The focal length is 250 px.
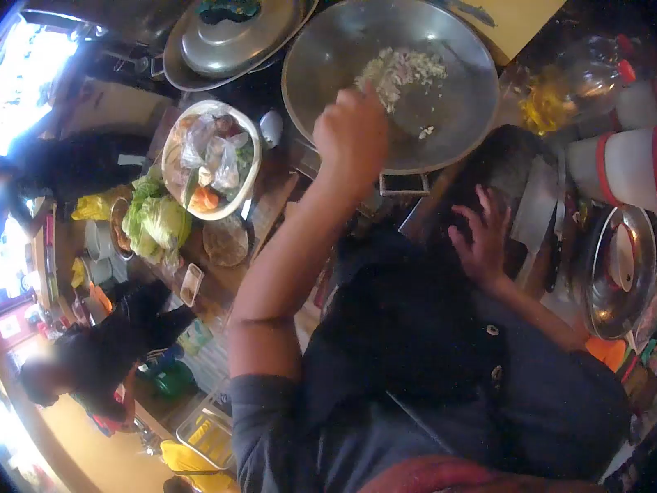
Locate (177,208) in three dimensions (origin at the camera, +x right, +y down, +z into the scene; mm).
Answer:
(-439, -111, 634)

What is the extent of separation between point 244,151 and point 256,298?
0.49 metres

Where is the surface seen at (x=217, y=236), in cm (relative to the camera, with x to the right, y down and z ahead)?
(-34.9, -3.1, 74.5)

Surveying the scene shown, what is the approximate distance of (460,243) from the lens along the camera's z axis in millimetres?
368

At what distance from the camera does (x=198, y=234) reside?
765 millimetres

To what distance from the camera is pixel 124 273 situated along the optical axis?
6.235 ft

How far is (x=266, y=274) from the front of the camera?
0.28 metres

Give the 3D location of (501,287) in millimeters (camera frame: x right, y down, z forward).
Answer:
(281, 65, 338)

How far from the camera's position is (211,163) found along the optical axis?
0.58 m

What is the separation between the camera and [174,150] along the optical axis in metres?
0.61

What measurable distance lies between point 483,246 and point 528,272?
0.13 m

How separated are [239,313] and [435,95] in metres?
0.53

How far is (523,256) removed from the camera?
1.185ft

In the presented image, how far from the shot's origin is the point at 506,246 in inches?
14.32

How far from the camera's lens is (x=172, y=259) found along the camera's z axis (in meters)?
0.65
